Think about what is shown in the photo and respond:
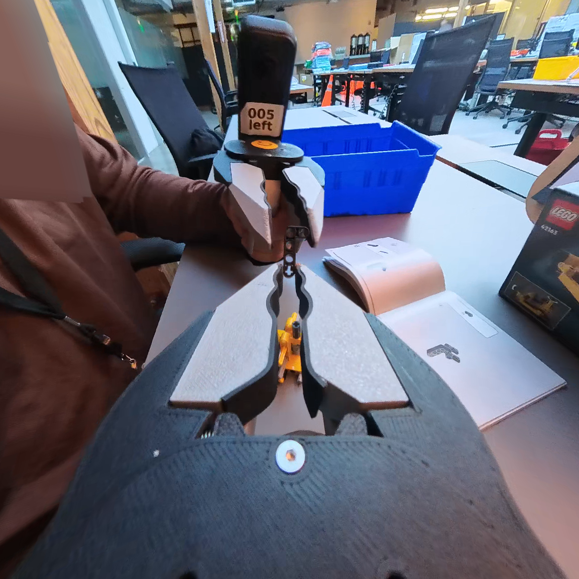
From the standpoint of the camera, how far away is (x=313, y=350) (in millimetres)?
79

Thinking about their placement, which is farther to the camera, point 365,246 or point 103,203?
point 103,203

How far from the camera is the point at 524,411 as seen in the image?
0.184 m

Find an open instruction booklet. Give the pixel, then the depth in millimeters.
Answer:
(469, 354), 219 millimeters

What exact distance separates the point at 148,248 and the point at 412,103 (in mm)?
1627

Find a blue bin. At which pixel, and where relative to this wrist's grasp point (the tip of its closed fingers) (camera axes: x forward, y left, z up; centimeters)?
(366, 175), offset (21.8, -11.9, 16.0)

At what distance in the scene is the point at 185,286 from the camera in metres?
0.321

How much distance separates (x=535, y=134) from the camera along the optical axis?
1893mm

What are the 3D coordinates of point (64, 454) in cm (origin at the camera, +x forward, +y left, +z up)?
(21.2, 19.6, -14.4)

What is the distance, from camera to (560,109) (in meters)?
1.467

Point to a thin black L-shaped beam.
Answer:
[290,250]

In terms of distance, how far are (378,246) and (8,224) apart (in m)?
0.376

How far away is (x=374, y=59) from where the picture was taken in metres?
4.702

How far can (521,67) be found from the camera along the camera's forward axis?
3845 mm

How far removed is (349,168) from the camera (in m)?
0.362

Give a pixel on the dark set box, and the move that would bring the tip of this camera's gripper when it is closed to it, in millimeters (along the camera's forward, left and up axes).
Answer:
[545,282], offset (65, -230, -7)

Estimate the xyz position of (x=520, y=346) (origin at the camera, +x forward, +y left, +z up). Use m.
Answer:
(0.221, -0.210, -0.052)

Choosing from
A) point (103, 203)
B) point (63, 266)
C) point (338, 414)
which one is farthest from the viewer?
point (103, 203)

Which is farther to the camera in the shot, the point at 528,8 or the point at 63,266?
the point at 528,8

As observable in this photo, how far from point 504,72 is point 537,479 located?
19.773 ft

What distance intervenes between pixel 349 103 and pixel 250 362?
5880 millimetres
